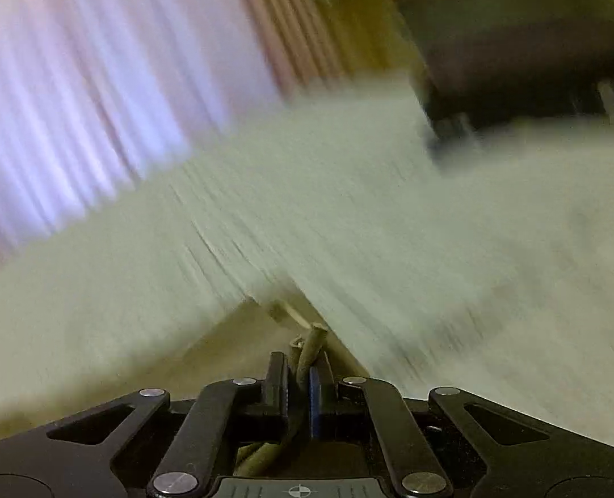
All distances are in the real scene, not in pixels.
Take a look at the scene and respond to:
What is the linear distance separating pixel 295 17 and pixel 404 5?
1.567 metres

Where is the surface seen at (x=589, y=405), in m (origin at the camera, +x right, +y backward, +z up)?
(0.111, -0.130, -0.060)

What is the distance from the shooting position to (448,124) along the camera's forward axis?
436mm

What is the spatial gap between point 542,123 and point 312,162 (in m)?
0.359

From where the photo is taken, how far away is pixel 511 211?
0.282 m

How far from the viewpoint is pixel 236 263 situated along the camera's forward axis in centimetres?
43.0

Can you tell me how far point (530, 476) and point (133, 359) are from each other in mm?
347

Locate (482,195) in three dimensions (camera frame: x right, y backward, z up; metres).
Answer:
(0.141, -0.319, 0.044)

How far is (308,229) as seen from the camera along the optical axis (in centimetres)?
43.1

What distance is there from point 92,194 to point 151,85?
0.538 metres

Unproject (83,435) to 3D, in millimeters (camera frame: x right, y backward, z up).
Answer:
(-44, -69, -36)

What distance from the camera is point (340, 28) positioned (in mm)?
1816

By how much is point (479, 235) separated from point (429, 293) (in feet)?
0.209

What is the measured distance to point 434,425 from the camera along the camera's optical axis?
0.264 ft

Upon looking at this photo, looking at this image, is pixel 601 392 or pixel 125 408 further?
pixel 601 392

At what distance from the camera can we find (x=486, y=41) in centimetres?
34.9

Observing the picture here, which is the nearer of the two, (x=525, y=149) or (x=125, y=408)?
(x=125, y=408)

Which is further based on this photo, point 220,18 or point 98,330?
point 220,18

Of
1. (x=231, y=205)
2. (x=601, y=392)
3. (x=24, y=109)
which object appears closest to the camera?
(x=601, y=392)

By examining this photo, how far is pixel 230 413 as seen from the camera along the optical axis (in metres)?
0.082

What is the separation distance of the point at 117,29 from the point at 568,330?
1913mm

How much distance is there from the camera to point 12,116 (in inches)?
56.54

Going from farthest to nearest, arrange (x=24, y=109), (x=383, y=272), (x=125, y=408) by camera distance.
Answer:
(x=24, y=109) → (x=383, y=272) → (x=125, y=408)
